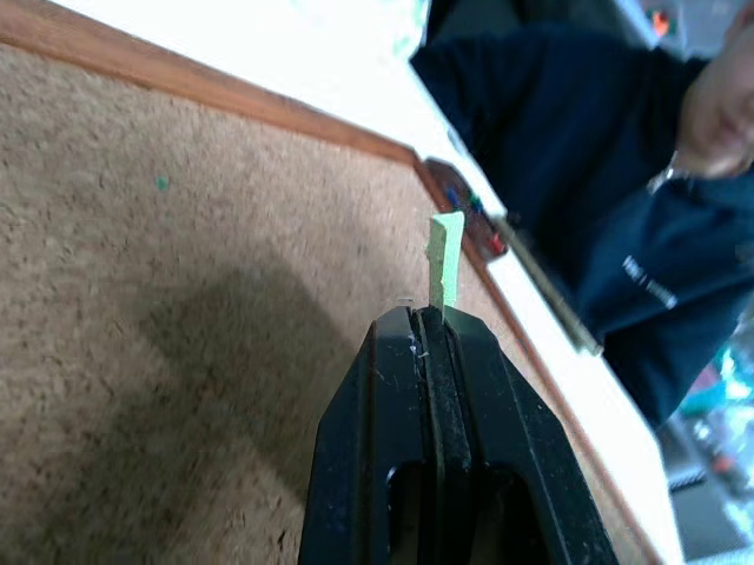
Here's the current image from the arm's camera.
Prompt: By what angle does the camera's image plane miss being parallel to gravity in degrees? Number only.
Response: 26

